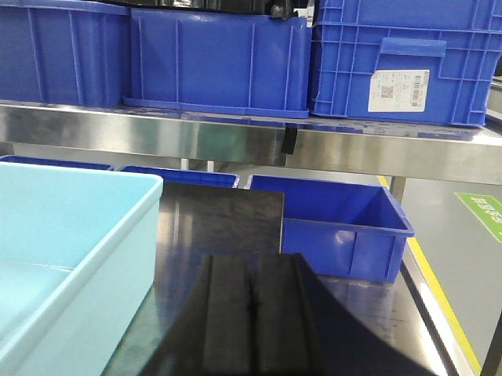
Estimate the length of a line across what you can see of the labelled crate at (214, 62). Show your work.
True size: about 32.5 cm
Endpoints: (133, 57), (307, 68)
Size in pixels = sqrt((307 - 133)^2 + (68 - 57)^2) = 174 px
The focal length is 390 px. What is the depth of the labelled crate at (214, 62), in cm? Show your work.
Depth = focal length * true size / size in pixels = 390 * 32.5 / 174 = 72.8 cm
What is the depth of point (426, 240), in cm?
222.9
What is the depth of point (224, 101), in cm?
73.3
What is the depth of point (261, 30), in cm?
69.1
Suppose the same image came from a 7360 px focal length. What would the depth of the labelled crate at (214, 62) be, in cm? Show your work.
Depth = focal length * true size / size in pixels = 7360 * 32.5 / 174 = 1374.7 cm
